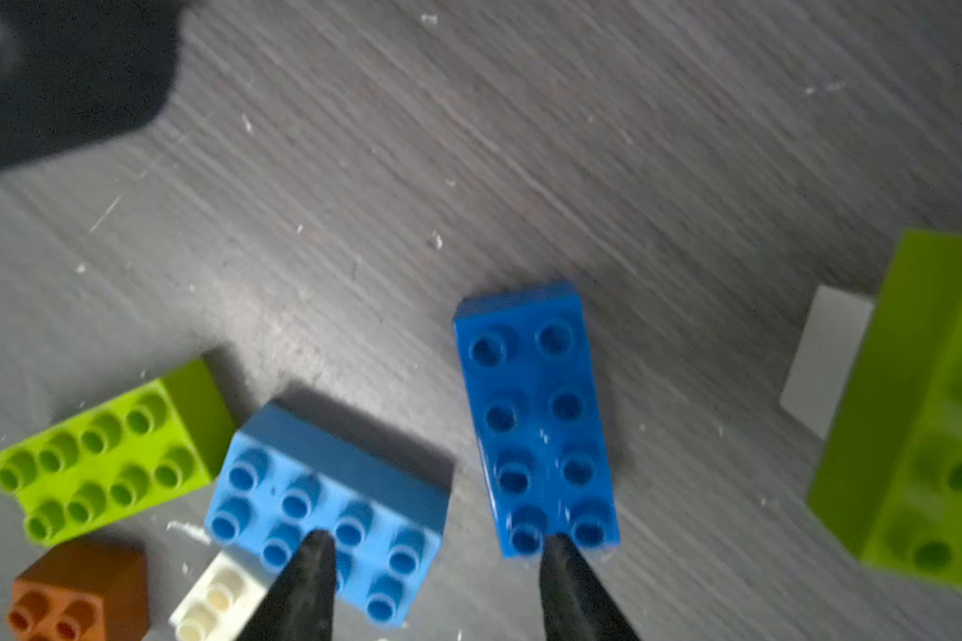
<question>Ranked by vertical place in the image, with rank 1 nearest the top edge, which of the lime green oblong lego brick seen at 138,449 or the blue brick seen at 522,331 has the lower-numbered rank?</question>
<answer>the blue brick</answer>
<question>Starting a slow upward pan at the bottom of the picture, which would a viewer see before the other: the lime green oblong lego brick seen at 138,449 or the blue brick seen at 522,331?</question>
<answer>the lime green oblong lego brick</answer>
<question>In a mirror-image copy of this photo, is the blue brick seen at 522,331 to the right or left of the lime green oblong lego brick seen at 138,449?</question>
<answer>left</answer>
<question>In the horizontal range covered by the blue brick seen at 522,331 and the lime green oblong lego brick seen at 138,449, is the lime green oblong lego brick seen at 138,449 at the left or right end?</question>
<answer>left</answer>
